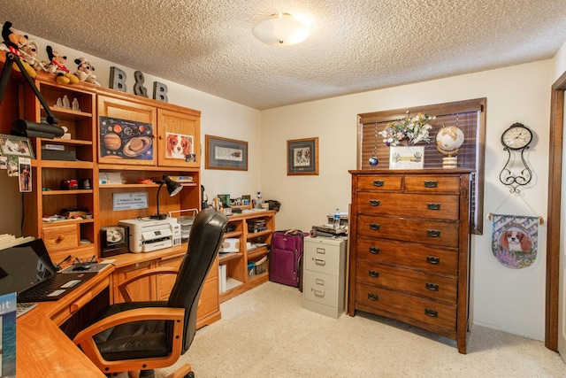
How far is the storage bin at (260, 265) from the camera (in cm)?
366.4
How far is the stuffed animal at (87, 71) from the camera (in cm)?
203.9
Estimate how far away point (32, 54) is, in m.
1.728
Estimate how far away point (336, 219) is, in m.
3.129
